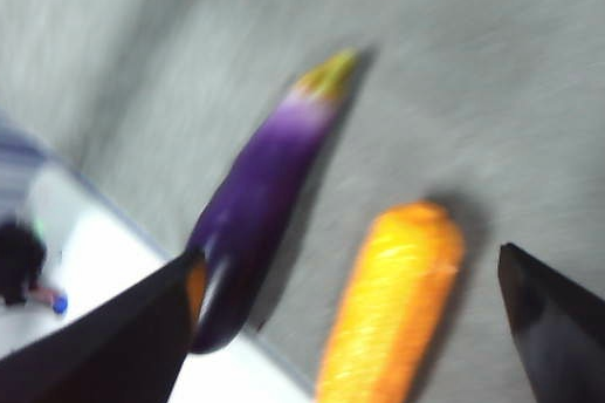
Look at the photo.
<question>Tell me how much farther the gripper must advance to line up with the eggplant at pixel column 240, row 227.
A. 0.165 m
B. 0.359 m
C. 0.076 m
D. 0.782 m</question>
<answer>A</answer>
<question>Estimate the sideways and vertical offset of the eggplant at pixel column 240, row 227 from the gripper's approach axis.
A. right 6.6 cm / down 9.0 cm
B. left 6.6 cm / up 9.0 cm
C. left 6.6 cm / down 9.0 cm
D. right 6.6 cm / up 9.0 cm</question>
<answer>C</answer>
